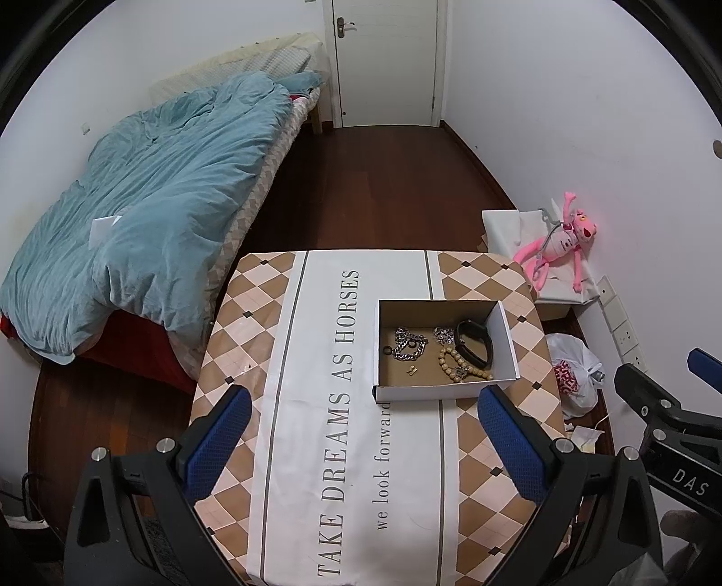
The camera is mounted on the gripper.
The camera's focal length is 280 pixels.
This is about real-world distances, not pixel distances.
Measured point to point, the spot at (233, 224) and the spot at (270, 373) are 41 centimetres apart.
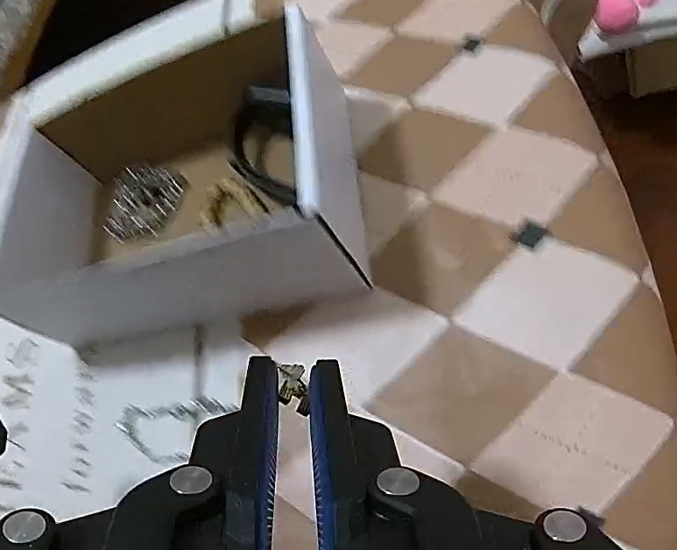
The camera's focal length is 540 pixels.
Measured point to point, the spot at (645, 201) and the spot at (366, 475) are 70 centimetres apart.
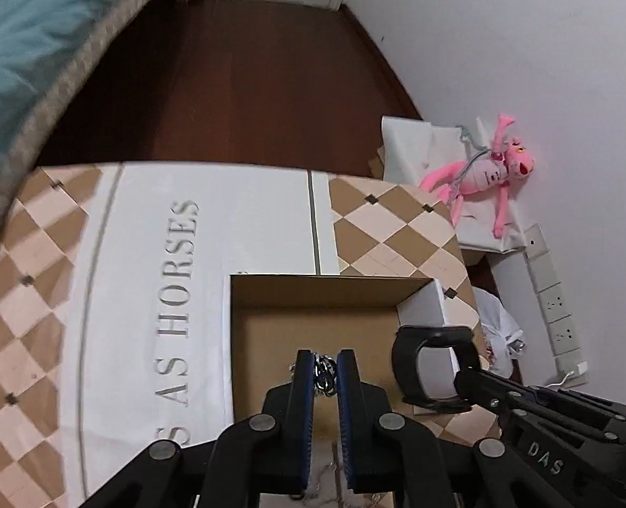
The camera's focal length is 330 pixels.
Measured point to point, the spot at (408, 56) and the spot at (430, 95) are 29 centimetres apart.
